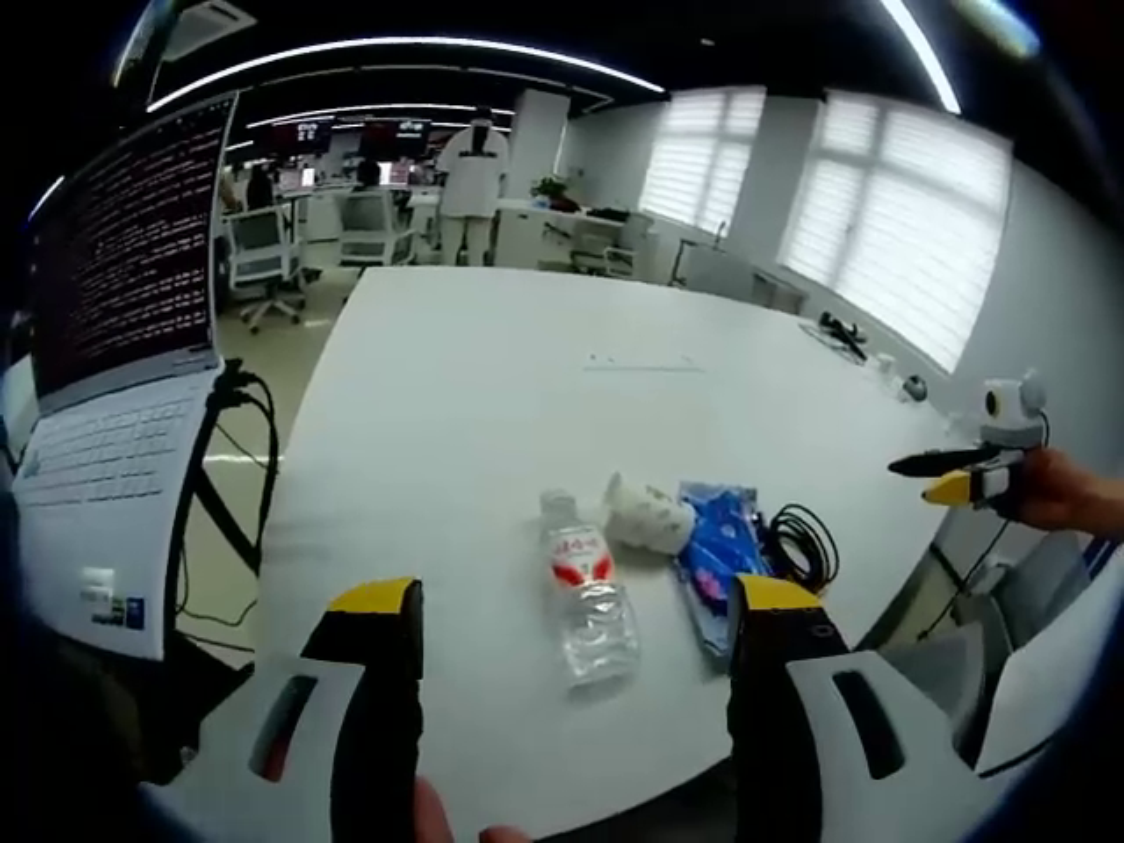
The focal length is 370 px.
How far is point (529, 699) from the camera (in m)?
0.216
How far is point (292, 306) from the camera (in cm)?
209.0
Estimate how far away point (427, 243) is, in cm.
266.6
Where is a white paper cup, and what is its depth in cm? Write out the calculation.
Location: (650, 518)
Opposite edges: (635, 544), (657, 489)
Apparent span = sqrt((657 - 635)**2 + (544 - 489)**2) = 59 px
True span ~ 5.5 cm
Distance from the camera = focal length * true span / apparent span = 370 * 5.5 / 59 = 34.5 cm
